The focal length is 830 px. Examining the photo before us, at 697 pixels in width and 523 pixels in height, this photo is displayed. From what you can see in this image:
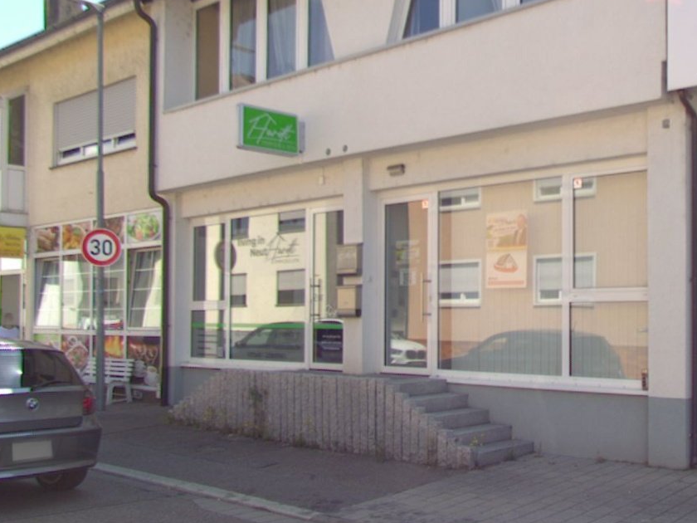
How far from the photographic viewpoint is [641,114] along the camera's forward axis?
797cm

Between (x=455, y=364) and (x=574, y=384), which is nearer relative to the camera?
(x=574, y=384)

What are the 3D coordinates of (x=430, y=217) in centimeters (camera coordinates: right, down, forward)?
(102, -52, 1022)

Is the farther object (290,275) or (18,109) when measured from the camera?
(290,275)

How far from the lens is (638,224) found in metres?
8.32

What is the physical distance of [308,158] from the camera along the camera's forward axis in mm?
11254

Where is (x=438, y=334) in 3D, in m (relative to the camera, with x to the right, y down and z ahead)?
(1.11, 0.87, 10.04)

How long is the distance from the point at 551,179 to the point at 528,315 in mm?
1569

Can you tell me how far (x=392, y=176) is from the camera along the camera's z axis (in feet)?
34.6

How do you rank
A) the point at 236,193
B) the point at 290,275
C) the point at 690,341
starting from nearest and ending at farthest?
the point at 690,341
the point at 236,193
the point at 290,275

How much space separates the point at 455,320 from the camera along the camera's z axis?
10317mm

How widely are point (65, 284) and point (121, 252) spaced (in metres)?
3.99

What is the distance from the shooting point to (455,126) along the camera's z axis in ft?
30.7

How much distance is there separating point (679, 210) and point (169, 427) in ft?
25.5

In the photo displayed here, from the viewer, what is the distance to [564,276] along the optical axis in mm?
9094

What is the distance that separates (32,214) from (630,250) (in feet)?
44.6

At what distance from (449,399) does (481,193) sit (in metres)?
2.49

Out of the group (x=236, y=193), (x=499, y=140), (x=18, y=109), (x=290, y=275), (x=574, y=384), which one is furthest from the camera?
(x=290, y=275)

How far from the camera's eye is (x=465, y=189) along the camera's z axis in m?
9.82

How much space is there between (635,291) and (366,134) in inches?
158

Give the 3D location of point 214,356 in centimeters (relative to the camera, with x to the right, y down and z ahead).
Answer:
(-209, 149, 1382)

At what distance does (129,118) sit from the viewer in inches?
621

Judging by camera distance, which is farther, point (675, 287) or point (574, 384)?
point (574, 384)
